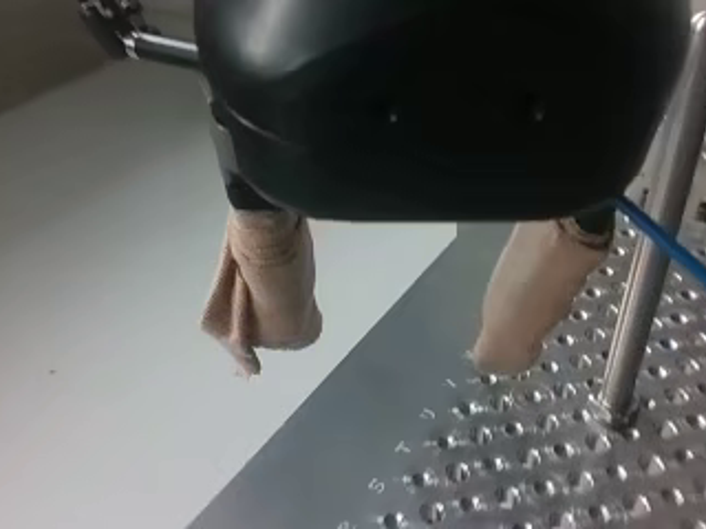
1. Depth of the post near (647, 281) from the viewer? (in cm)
Its depth is about 22.9 cm.
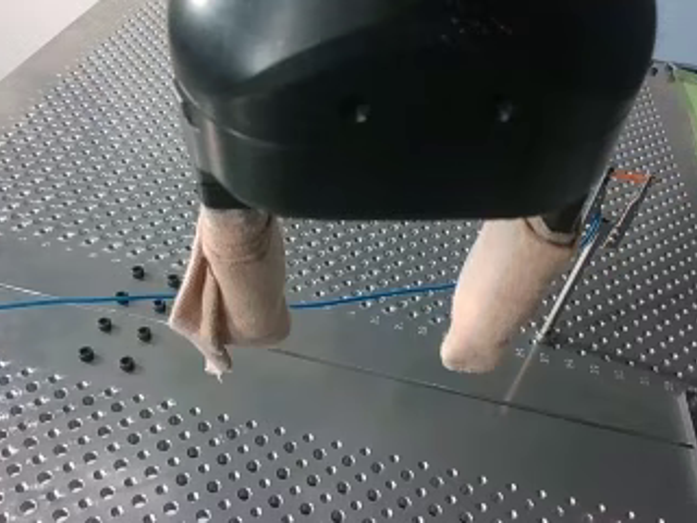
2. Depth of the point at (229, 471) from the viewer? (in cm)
Its depth is about 41.9 cm.
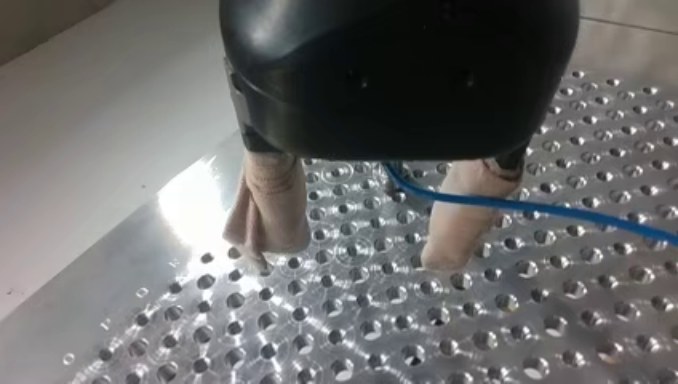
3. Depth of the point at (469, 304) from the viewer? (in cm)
Its depth is about 20.2 cm.
